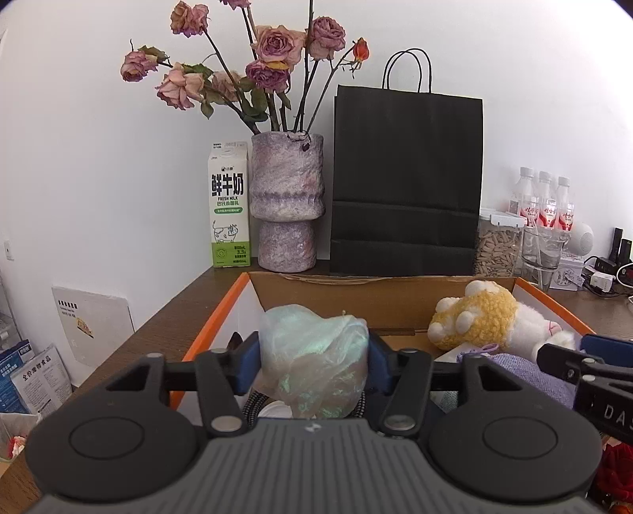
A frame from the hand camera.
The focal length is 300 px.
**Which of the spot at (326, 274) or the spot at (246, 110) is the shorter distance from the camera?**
The spot at (246, 110)

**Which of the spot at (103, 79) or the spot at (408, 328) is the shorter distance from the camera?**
The spot at (408, 328)

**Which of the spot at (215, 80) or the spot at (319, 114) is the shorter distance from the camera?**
The spot at (215, 80)

